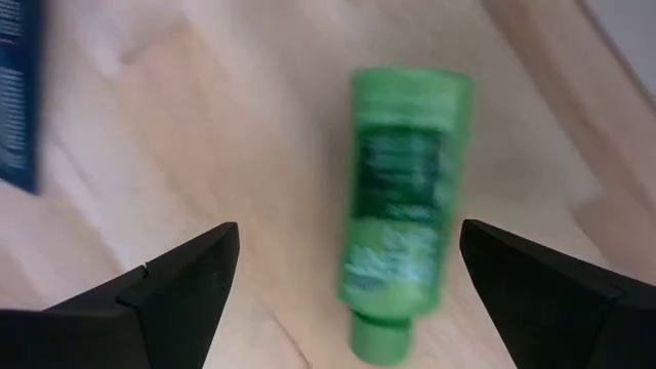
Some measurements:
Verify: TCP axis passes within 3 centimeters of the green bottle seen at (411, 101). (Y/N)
N
